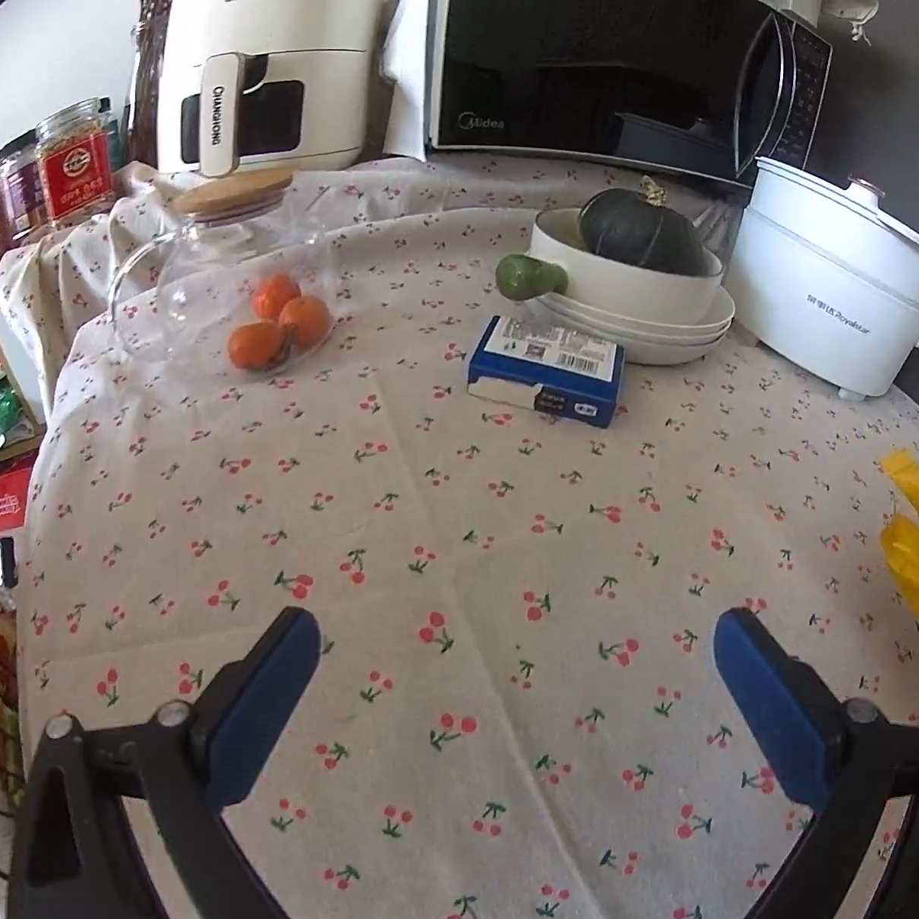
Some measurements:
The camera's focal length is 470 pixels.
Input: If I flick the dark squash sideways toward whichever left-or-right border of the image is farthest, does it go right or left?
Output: left
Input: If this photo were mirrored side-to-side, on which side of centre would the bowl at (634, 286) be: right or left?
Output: left
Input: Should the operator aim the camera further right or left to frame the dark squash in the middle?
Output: right
